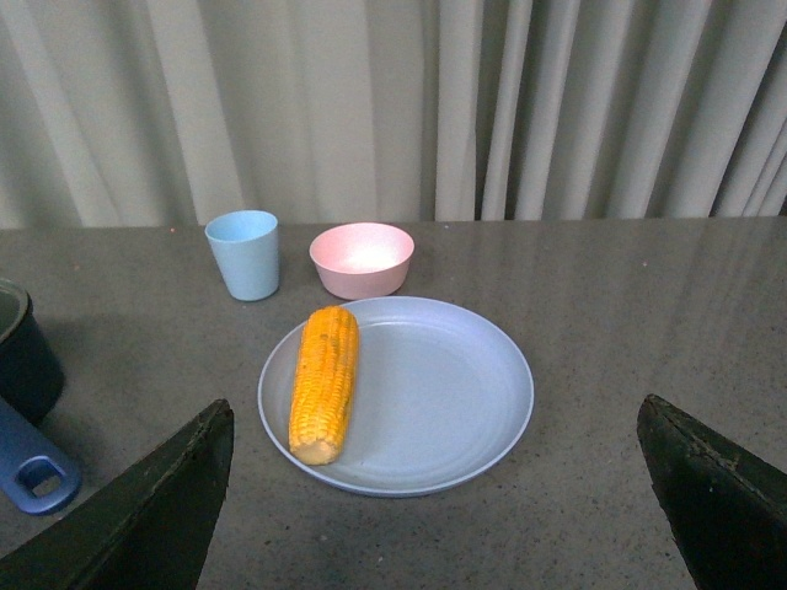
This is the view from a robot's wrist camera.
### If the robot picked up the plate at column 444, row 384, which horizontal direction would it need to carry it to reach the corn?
Left.

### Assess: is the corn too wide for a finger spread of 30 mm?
Yes.

